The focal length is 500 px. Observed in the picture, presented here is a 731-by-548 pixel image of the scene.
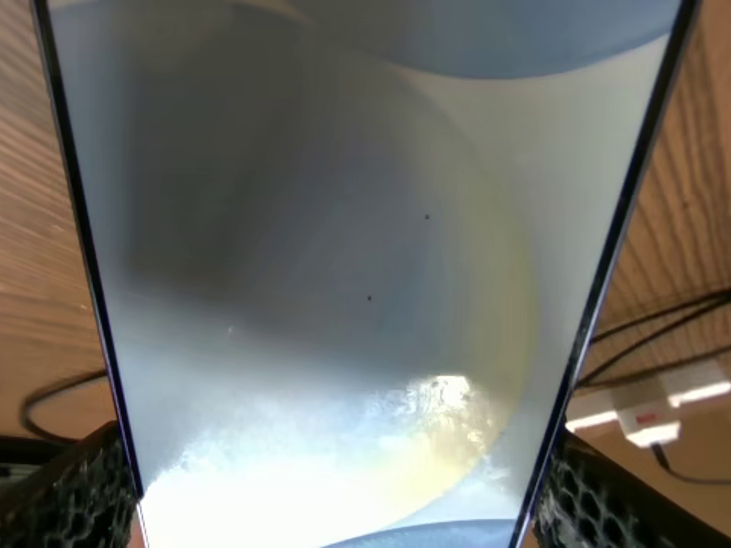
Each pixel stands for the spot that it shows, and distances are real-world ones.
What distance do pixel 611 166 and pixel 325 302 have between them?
0.143 ft

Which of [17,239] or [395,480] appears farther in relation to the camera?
[17,239]

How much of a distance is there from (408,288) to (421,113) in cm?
2.5

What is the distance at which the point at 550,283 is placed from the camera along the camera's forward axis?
73 mm

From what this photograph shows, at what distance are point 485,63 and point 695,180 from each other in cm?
18.6

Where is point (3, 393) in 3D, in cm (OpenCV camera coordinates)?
(-21.4, 7.1, 28.1)

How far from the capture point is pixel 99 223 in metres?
0.069

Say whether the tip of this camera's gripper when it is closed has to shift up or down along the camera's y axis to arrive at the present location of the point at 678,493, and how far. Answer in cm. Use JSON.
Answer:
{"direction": "down", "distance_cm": 31.0}

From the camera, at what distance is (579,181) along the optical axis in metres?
0.067

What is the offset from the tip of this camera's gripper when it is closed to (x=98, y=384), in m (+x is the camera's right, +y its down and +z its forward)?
(-0.157, 0.033, 0.197)

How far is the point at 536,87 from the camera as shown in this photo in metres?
0.062

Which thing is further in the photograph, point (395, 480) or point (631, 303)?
point (631, 303)

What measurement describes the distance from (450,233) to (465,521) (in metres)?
0.059

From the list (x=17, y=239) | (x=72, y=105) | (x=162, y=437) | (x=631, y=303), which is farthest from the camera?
(x=631, y=303)

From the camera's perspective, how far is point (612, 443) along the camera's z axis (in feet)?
2.809

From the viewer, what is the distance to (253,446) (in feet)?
0.287

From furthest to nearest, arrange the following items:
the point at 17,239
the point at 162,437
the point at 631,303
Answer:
the point at 631,303 → the point at 17,239 → the point at 162,437

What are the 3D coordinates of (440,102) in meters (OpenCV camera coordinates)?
(0.009, -0.022, 0.063)

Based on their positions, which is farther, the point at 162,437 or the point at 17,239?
the point at 17,239

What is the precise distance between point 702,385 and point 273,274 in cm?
54.0

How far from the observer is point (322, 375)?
0.080 meters

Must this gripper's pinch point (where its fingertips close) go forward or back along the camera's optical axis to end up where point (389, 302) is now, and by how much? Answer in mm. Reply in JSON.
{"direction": "back", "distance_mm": 20}

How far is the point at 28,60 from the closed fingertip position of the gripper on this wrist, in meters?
0.113

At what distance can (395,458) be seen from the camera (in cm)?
8.9

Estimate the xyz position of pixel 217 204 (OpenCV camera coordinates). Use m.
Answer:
(-0.021, -0.010, 0.068)

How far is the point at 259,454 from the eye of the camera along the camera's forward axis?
8.8 cm
